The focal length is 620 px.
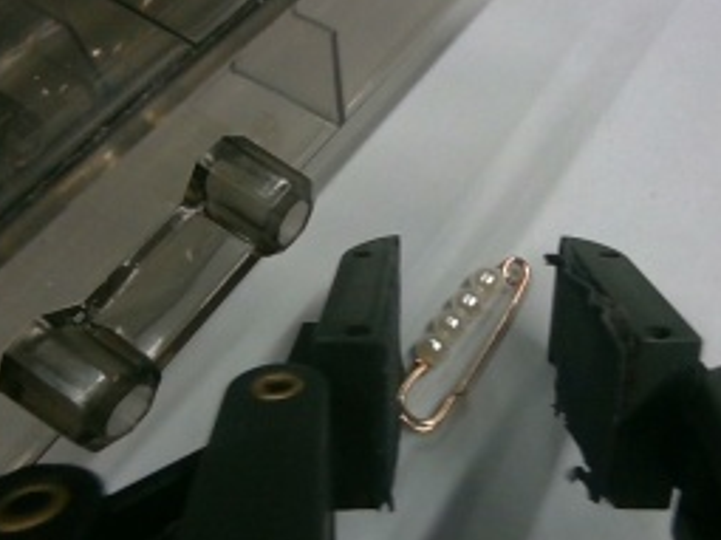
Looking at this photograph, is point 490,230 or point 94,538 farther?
point 490,230

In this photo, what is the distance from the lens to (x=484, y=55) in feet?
0.48

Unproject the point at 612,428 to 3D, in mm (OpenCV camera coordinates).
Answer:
(30, 19, 70)

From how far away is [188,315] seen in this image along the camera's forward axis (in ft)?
0.24

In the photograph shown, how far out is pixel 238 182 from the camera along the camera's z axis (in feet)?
0.22

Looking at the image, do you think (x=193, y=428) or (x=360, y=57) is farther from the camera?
(x=360, y=57)

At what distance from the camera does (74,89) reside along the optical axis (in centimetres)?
12.8

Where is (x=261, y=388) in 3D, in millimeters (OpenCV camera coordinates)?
(-11, 13, 69)

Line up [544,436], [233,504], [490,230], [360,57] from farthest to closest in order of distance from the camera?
[360,57] > [490,230] > [544,436] > [233,504]

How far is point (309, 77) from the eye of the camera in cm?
7.6

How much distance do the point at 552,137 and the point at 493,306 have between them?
44mm

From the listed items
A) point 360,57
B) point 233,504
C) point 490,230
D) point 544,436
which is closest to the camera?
point 233,504

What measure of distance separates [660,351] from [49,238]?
0.12 m

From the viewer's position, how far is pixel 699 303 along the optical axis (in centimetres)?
11.1

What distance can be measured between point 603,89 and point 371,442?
106mm

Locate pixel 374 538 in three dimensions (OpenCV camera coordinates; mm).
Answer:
(2, 43, 98)

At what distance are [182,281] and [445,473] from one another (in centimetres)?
5.6

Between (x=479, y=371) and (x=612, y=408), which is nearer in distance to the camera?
(x=612, y=408)

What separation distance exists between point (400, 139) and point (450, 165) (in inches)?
0.52

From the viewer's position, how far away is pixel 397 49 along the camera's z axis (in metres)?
0.15

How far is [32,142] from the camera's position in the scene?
12.6 centimetres

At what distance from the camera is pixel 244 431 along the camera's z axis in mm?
62

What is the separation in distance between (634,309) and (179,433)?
0.255 feet
